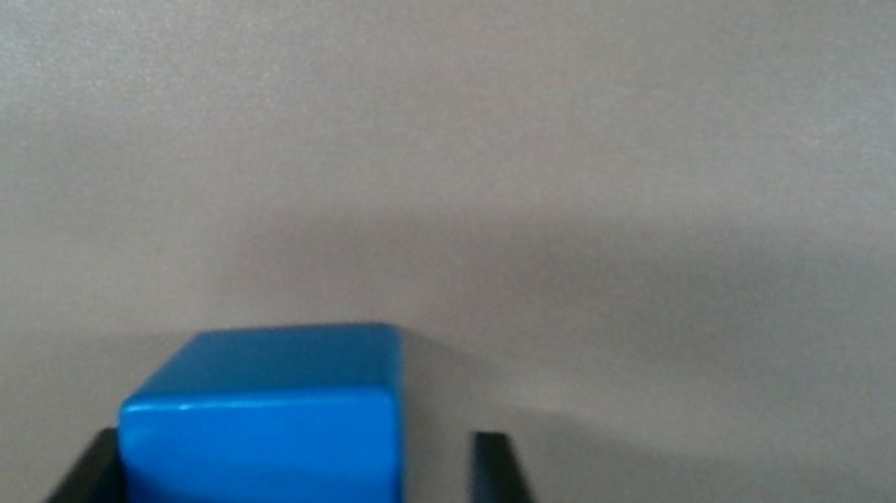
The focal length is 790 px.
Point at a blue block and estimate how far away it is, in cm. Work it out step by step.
Position in the image: (267, 495)
Opposite edges: (126, 499), (403, 493)
Size in the image = sqrt((403 - 126)**2 + (499 - 493)**2) = 277 px
Physical size ~ 4.8 cm
Depth = focal length * physical size / size in the image = 790 * 4.8 / 277 = 13.7 cm
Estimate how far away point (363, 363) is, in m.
0.150
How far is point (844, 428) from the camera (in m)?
0.179
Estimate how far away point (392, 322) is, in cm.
18.2
